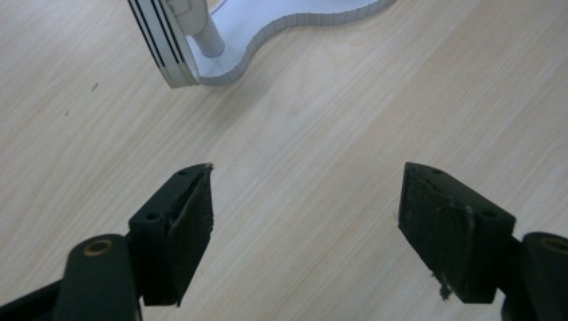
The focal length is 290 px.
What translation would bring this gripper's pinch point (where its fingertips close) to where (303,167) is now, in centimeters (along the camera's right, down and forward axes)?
(0.6, -0.2, 11.8)

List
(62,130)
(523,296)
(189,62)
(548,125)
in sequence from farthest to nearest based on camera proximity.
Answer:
(62,130) > (548,125) > (189,62) > (523,296)

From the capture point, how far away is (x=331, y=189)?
0.226 m

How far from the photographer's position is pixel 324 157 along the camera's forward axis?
23.1 centimetres

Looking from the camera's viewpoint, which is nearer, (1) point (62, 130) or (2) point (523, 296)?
(2) point (523, 296)

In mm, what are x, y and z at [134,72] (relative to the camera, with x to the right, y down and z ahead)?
(-133, -79, 258)

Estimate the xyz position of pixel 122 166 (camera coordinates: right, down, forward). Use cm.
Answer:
(-13.6, 0.5, 24.3)

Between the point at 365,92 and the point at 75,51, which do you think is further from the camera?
the point at 75,51

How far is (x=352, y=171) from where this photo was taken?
0.227 meters

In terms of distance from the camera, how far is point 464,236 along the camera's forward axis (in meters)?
0.069

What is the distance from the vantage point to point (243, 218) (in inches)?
8.98

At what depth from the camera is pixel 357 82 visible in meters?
0.239

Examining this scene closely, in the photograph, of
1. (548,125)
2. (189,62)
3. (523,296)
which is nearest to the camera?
(523,296)

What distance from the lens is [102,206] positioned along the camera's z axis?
0.239 metres

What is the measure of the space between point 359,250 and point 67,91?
0.286 metres

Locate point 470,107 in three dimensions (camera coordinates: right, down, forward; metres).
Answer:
(0.147, -0.042, 0.228)

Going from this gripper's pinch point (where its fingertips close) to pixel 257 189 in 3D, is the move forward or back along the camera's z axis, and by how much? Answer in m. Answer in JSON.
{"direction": "forward", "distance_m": 0.118}

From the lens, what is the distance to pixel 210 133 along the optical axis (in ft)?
0.795

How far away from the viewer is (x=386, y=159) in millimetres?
226

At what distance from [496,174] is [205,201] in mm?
223

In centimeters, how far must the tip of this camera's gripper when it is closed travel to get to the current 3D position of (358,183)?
12.2

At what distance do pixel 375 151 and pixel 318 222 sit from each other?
0.071 meters

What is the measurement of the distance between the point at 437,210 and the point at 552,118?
0.222 m

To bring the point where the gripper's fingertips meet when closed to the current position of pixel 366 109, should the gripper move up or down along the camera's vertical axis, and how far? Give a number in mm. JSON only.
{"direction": "up", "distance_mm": 49}

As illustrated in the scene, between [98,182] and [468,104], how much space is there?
1.011 feet

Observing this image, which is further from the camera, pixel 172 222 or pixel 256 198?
pixel 256 198

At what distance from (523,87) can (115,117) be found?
13.24 inches
